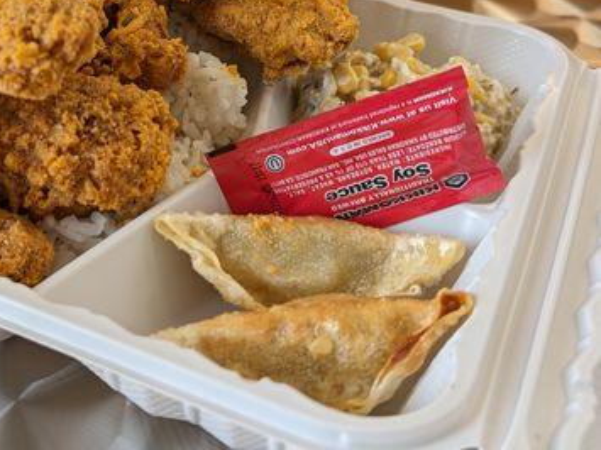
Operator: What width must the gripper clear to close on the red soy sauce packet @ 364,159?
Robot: Around 35 millimetres.
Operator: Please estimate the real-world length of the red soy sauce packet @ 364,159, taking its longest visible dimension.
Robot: Around 74 millimetres.
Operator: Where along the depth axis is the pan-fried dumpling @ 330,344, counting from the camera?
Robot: Around 376 millimetres.
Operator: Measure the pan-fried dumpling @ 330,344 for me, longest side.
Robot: Around 77 millimetres.
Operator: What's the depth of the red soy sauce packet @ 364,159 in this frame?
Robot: Around 424 millimetres.
